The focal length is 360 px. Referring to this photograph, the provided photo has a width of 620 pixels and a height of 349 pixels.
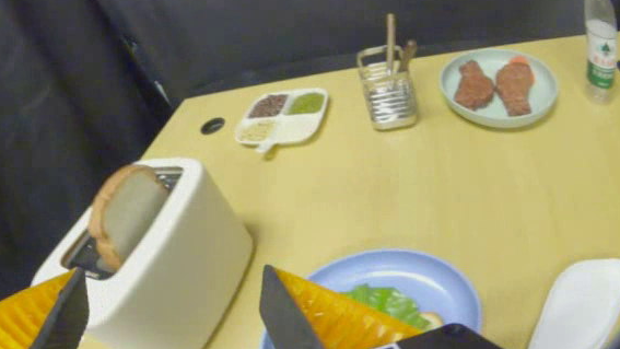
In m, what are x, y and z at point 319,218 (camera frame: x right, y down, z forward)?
(0.015, 0.065, 0.472)

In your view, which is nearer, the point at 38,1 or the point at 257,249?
the point at 257,249

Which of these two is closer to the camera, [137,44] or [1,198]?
[1,198]

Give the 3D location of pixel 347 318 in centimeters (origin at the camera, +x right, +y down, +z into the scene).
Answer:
(1.6, 5.3, 10.8)

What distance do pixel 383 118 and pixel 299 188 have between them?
18.2 cm

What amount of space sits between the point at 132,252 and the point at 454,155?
0.429 meters

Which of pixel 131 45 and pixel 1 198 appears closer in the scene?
pixel 1 198

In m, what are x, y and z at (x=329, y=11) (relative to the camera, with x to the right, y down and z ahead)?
(0.072, -0.427, 0.767)

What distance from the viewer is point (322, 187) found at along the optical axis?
0.516m

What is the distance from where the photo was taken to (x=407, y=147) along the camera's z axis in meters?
0.528

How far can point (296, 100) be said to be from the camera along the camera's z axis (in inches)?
27.23

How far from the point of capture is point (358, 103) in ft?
2.128

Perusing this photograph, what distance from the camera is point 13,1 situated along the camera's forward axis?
0.486 m

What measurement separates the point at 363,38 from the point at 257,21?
26.7cm

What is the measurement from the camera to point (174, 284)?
289 mm

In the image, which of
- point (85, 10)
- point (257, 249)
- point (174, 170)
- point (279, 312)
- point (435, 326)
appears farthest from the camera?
point (85, 10)

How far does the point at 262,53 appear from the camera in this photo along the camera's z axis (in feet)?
2.864

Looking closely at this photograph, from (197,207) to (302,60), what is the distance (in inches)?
26.45

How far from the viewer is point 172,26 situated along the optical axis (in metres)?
0.821

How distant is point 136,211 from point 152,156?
0.464 m

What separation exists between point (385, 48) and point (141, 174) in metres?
0.467

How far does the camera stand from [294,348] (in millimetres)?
106

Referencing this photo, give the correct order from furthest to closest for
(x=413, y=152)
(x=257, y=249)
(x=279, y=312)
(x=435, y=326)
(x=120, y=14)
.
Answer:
(x=120, y=14), (x=413, y=152), (x=257, y=249), (x=435, y=326), (x=279, y=312)
